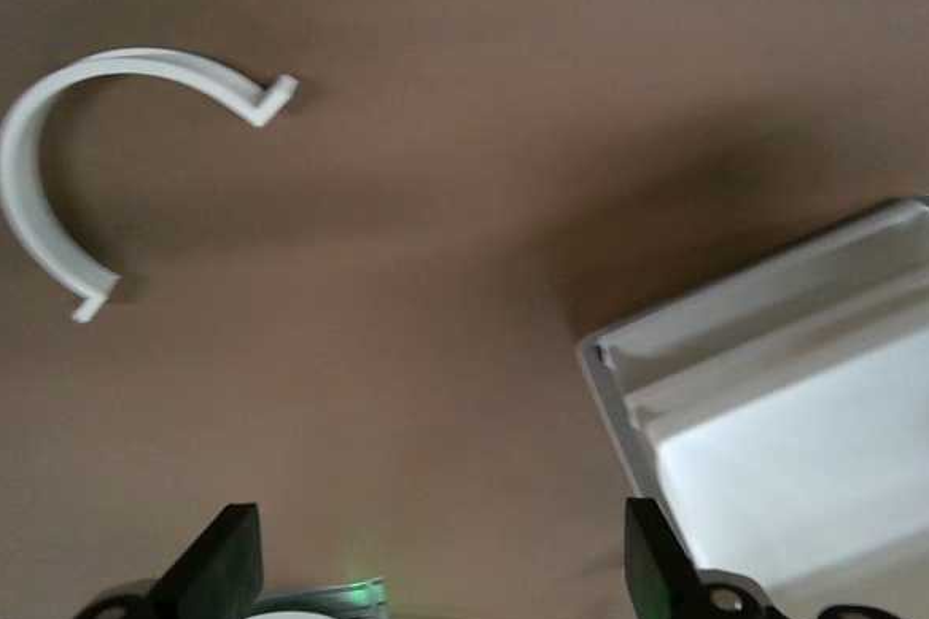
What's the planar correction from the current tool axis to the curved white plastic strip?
24.2 cm left / 7.5 cm up

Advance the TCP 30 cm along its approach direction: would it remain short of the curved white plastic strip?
no

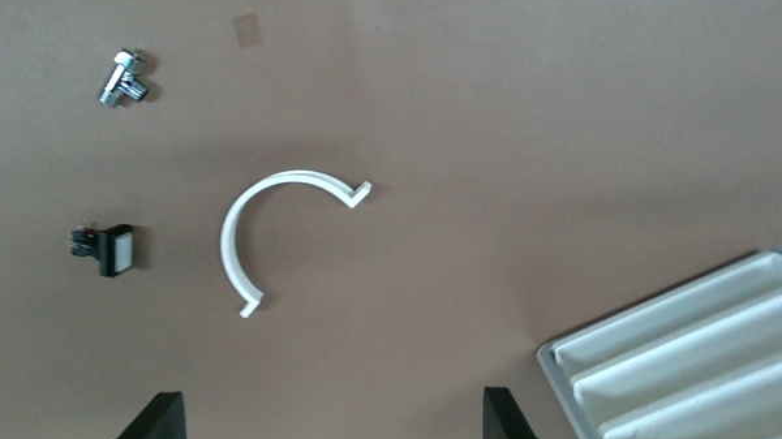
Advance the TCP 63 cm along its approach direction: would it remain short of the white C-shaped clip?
no

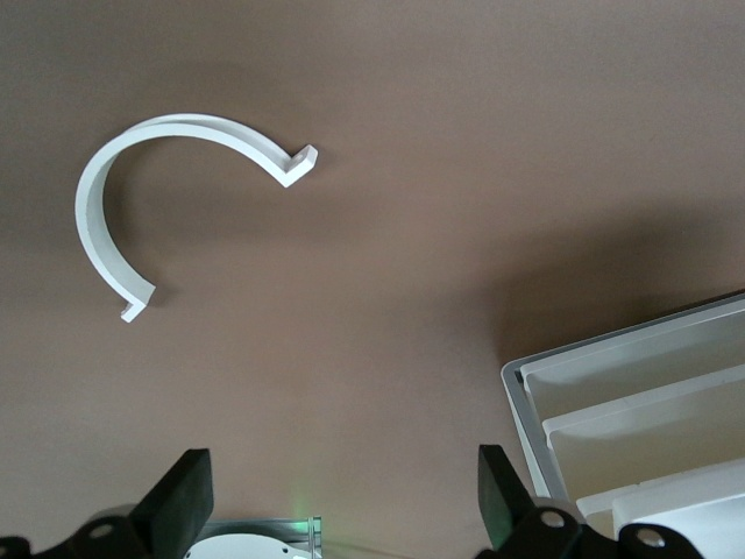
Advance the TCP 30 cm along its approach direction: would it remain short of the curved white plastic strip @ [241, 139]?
no

